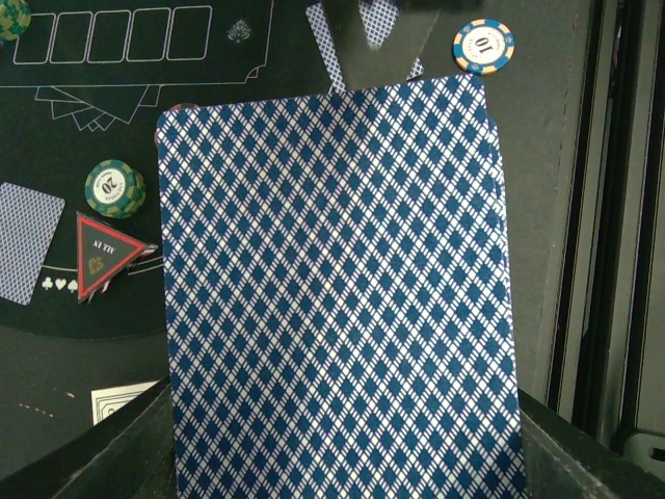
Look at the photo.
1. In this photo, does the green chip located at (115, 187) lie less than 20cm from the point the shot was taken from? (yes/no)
no
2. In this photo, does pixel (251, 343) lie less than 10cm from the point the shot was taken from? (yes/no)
yes
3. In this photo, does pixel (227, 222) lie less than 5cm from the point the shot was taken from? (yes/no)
no
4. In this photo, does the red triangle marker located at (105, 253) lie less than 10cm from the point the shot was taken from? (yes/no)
no
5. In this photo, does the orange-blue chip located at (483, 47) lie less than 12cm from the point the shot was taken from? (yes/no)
no
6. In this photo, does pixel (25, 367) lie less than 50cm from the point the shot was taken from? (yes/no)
yes
